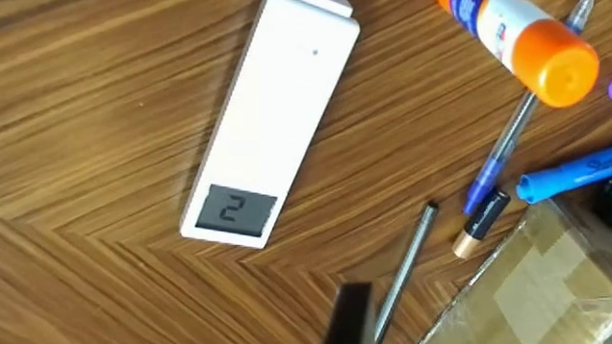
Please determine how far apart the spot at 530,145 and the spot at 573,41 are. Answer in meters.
0.159
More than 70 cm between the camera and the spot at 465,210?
no
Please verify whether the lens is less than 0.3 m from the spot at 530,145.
no
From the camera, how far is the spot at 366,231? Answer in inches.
16.3
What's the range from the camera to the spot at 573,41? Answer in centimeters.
26.1
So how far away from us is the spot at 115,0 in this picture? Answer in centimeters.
31.4
